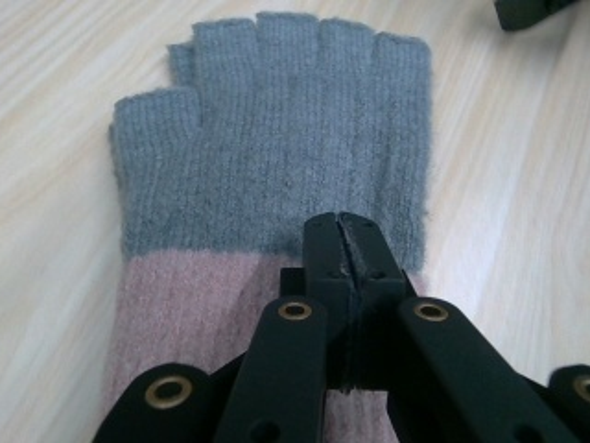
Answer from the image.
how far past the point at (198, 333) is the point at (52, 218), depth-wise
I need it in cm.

3.3 cm

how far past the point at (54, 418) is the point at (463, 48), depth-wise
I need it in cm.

7.8 cm

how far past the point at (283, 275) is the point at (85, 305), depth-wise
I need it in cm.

3.3 cm

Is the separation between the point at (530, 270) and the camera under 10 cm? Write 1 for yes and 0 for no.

0

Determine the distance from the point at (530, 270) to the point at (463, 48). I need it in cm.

11.0 cm

